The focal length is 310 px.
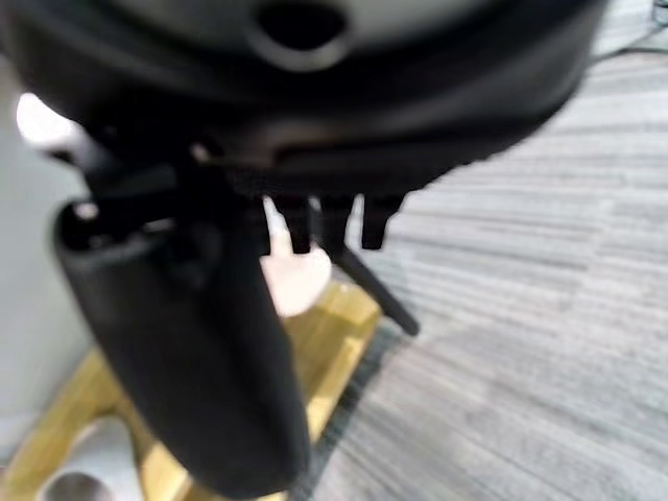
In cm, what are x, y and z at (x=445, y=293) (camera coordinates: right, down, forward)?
(19.5, 5.9, 54.7)

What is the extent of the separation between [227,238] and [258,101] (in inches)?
1.29

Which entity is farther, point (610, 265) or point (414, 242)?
point (414, 242)

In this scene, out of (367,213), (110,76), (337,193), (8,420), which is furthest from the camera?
(8,420)

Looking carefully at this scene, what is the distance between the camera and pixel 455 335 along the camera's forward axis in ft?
1.649

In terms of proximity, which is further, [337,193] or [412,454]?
[412,454]

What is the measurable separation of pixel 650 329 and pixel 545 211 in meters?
0.221

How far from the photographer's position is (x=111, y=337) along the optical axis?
66 mm

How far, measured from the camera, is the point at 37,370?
0.429m

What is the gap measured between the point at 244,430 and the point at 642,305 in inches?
20.21

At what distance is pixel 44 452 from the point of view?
0.427 metres

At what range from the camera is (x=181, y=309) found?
6.6 centimetres

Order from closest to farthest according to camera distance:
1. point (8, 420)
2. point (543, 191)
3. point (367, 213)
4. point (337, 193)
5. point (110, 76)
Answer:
point (110, 76) < point (337, 193) < point (367, 213) < point (8, 420) < point (543, 191)

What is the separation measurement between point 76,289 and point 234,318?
0.031 metres

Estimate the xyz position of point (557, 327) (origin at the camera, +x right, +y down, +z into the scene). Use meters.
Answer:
(0.308, 0.092, 0.431)

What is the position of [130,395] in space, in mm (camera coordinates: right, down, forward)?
(-48, 32, 75)

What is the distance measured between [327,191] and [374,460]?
20.75 inches

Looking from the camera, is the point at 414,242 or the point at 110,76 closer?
the point at 110,76

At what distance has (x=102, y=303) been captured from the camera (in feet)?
0.204

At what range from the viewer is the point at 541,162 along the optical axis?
566mm

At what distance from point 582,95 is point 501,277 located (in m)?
0.396

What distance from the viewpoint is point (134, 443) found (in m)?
0.399

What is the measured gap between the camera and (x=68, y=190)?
0.430 m
